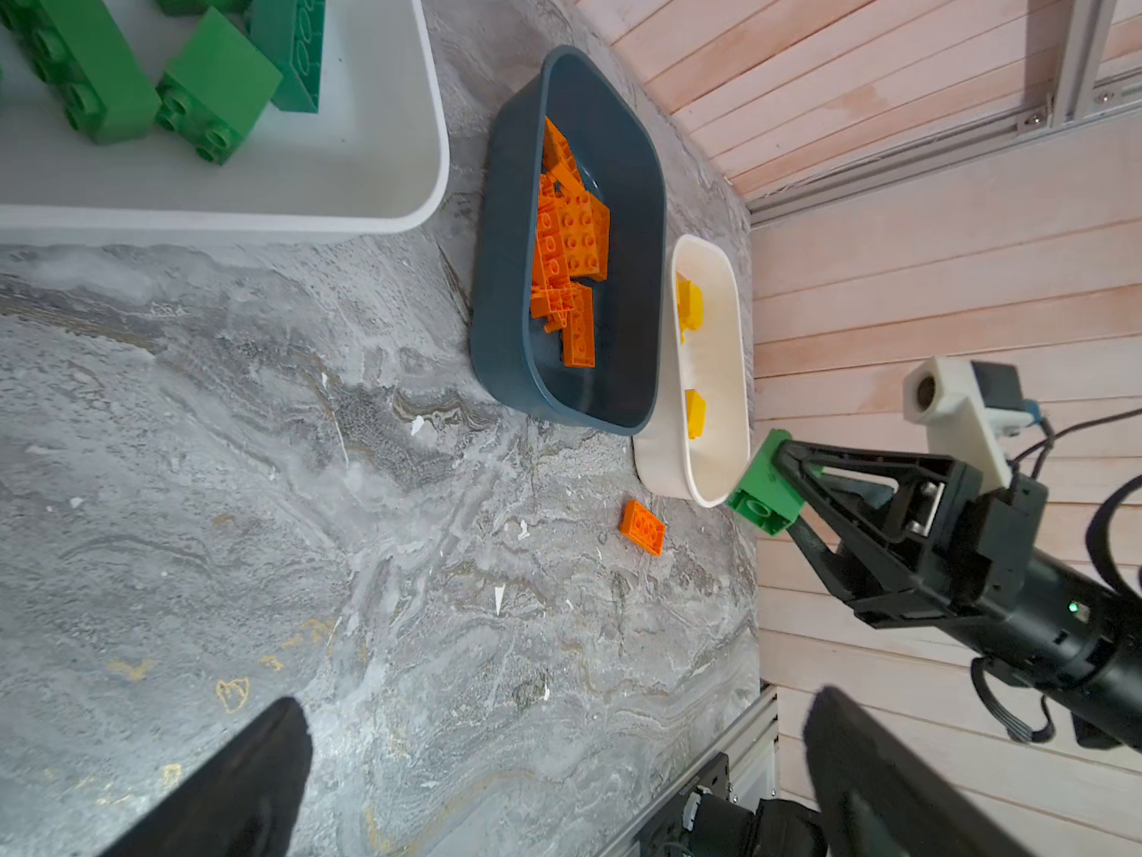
the stray green brick located at x=219, y=82 major axis length (centimetres): 4.8
closer: the dark teal plastic tub located at x=603, y=398 or the stray green brick located at x=219, y=82: stray green brick
